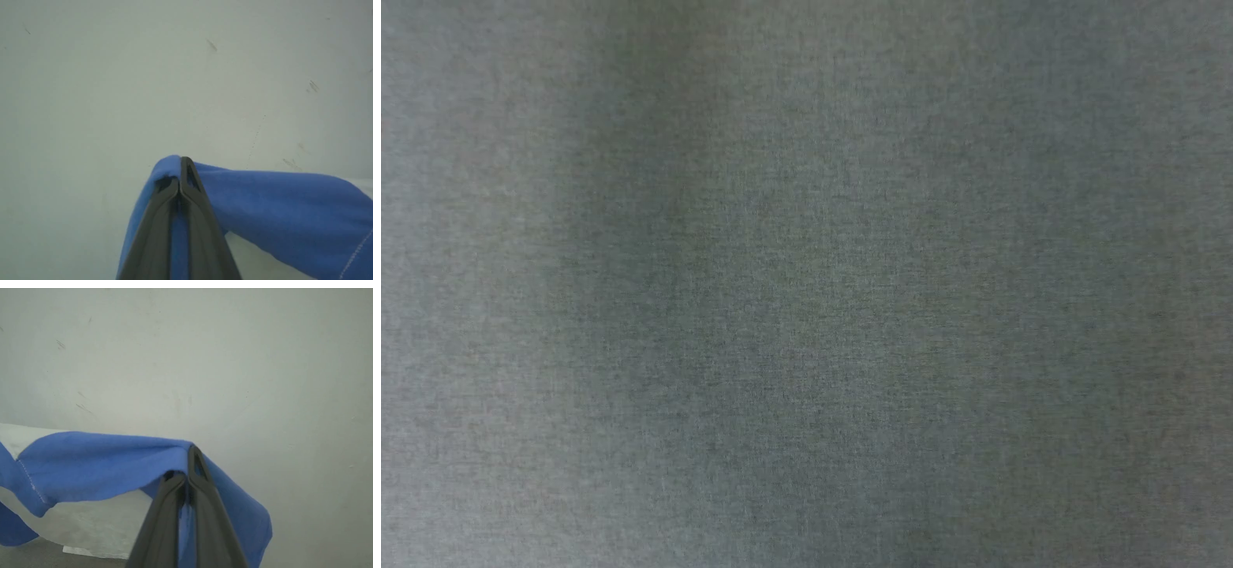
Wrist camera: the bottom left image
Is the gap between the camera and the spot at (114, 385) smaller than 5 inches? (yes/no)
No

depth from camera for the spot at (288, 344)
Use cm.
17.6 centimeters from the camera.

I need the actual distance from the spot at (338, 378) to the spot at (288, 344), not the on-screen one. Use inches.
Roughly 2.2 inches in a straight line.

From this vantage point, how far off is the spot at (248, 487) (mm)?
264 millimeters from the camera.

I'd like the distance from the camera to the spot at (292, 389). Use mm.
191 millimeters or so.

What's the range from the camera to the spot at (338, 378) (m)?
The spot at (338, 378) sits about 0.174 meters away.

